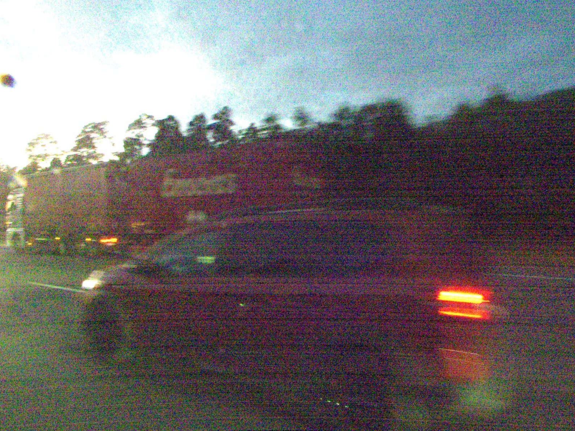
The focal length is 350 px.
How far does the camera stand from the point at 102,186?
587 inches

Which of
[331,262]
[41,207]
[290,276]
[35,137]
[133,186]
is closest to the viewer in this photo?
[331,262]

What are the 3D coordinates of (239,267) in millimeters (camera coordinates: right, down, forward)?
(-414, 429, 3027)

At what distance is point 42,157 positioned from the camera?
225 feet

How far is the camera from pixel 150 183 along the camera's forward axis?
1336 cm

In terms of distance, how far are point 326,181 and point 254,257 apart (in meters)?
7.87

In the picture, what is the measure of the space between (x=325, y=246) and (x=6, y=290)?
8.60 metres

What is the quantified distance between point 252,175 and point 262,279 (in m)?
8.12

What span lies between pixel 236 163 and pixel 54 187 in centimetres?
1127

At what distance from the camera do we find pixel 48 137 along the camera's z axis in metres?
74.6

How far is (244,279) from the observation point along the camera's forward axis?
120 inches

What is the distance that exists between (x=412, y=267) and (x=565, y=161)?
43186mm

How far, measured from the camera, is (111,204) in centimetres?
1457

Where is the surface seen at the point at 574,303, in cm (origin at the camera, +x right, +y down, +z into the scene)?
(539, 159, 681)

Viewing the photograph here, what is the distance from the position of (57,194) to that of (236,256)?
17.4 m

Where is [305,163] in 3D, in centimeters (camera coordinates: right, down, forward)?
(50, -142, 1003)

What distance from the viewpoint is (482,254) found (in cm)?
219

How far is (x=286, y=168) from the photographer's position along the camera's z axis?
10334mm

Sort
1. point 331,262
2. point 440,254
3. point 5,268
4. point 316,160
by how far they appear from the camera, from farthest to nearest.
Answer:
1. point 5,268
2. point 316,160
3. point 331,262
4. point 440,254

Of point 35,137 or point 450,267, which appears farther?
point 35,137

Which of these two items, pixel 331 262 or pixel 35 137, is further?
pixel 35 137

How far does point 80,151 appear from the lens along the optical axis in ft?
222

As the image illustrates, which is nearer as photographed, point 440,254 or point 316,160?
point 440,254
